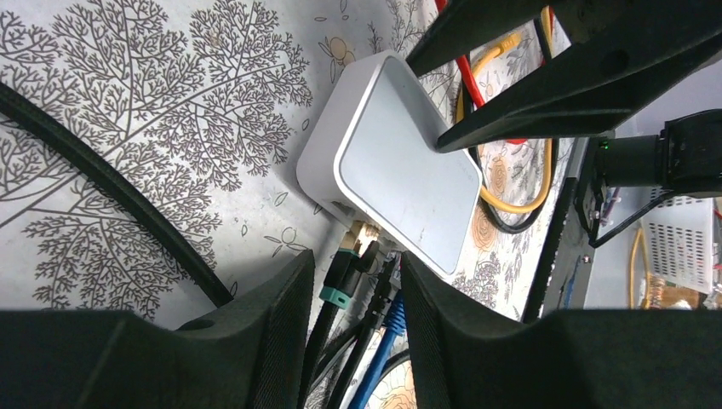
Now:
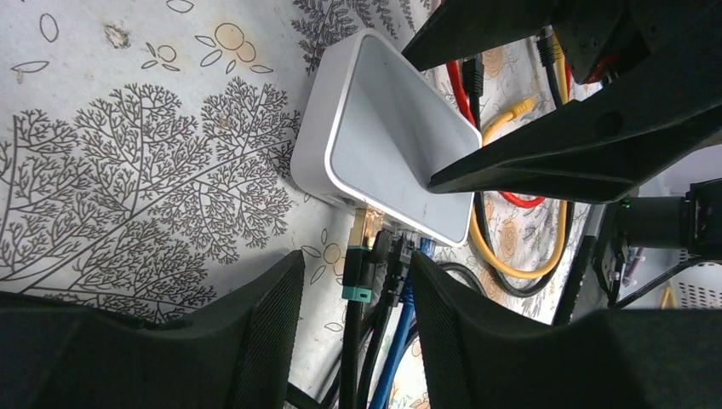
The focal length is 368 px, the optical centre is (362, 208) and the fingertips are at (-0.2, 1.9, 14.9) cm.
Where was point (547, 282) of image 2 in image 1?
[534, 220]
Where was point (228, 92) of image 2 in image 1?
[216, 8]
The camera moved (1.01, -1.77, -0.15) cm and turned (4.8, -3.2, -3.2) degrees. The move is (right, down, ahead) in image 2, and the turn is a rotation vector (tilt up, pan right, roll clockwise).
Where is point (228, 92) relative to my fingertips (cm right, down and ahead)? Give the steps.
Match in image 1: (216, 8)
Lens distortion: small
Corrected for the turn = (216, 8) rotated by (-4.8, 3.2, 3.2) degrees = (254, 43)
Parallax in y = 43 - 92 = -49 px
Pixels from centre = 43 - 208 = -165 px
Depth = (focal length × move down - pixels from centre × move ahead) / parallax = (368 × (-1.77) - (-165) × (-0.15)) / (-49) = (-651.36 - 24.75) / (-49) = -676.11 / (-49) = 13.8 cm
Right of the camera = (x - centre x) × depth / focal length = (228 - 362) × 13.8 / 368 = -5.0 cm
Down from the camera = (y - centre y) × depth / focal length = (92 - 208) × 13.8 / 368 = -4.4 cm
From the fingertips = (right, down, depth) - fingertips = (-5.0, -4.4, 13.8) - (-0.2, 1.9, 14.9) = (-4.8, -6.3, -1.1) cm
Between the fingers? no
